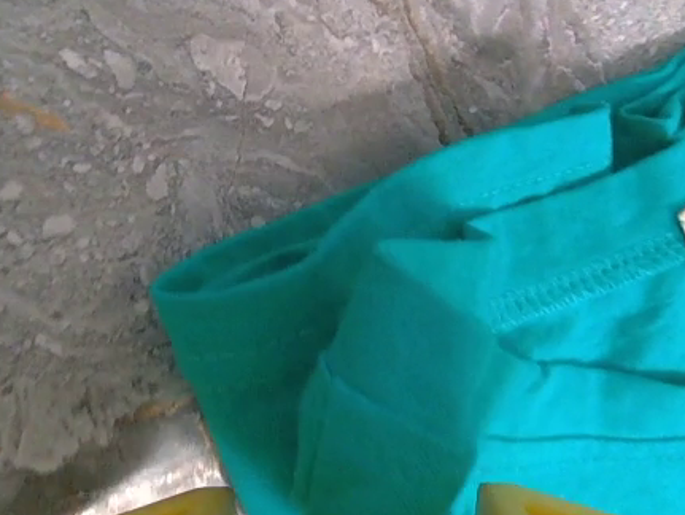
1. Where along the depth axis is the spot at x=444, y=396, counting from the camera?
about 9 centimeters
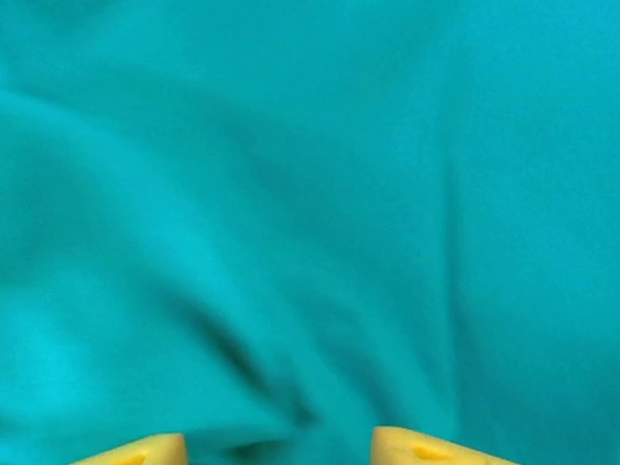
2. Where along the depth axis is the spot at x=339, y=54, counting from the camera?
about 23 centimeters
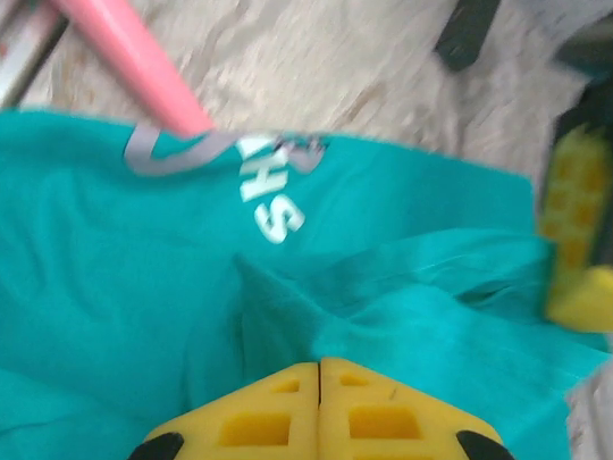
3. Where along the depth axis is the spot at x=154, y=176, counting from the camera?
about 23 centimeters
